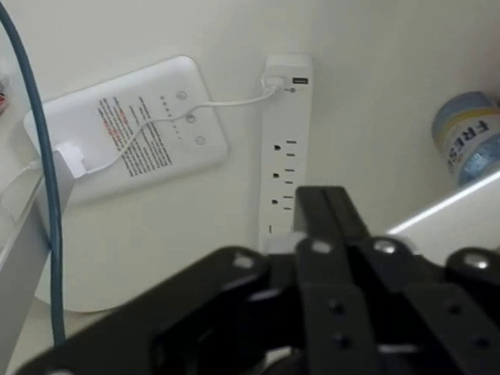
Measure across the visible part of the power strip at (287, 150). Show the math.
Physical span ≈ 4.1 cm
Endpoints: (262, 150), (307, 151)
Span in the image = sqrt((307 - 262)^2 + (151 - 150)^2) = 45 px
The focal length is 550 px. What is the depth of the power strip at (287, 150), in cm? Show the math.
Depth = focal length * physical span / span in the image = 550 * 4.1 / 45 = 50.1 cm
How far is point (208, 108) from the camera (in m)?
0.52
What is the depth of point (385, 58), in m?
0.48
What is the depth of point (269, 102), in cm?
48.3
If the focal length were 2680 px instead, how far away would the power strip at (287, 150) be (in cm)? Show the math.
Depth = focal length * physical span / span in the image = 2680 * 4.1 / 45 = 244.2 cm
